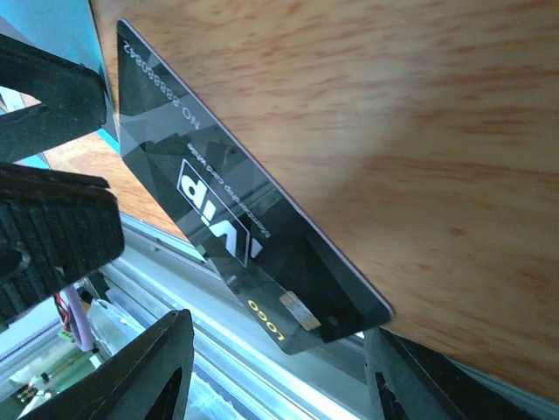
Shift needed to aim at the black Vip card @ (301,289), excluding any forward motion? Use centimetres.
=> 0.5cm to the right and 1.9cm up
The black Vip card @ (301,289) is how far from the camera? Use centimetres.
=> 8.1cm
